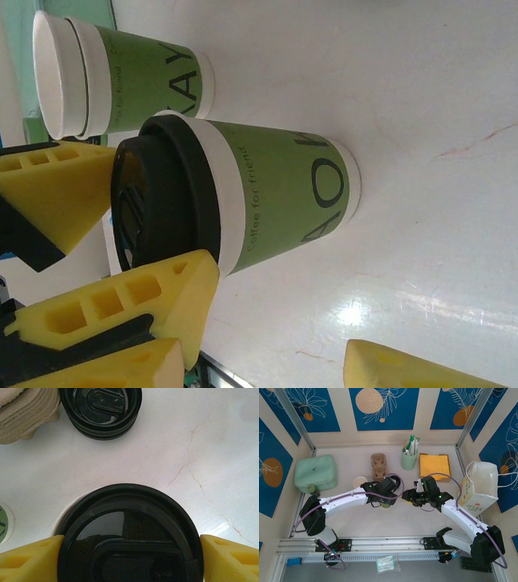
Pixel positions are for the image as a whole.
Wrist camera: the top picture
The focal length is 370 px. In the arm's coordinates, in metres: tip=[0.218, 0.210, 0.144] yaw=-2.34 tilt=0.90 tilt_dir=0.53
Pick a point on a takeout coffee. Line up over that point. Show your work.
Takeout coffee: at (270, 197)
Spot straight below the gripper: (479, 251)
Gap right in the image: about -0.060 m
Gap up in the image: about 0.026 m
Image right, in the arm's axes = (cos(yaw), sin(yaw)) = (cos(-2.34), sin(-2.34)) = (-0.696, -0.718)
Image up, in the arm's axes = (-sin(yaw), cos(yaw)) = (0.718, -0.696)
Move = gap right * image right + gap up * image up = -0.060 * (-0.696, -0.718) + 0.026 * (0.718, -0.696) = (0.060, 0.025) m
New position = tip + move = (0.218, 0.210) + (0.060, 0.025) = (0.278, 0.235) m
Length of the move = sqrt(0.060^2 + 0.025^2) = 0.065 m
Lined up already (within 0.02 m)? 0.065 >= 0.02, so no
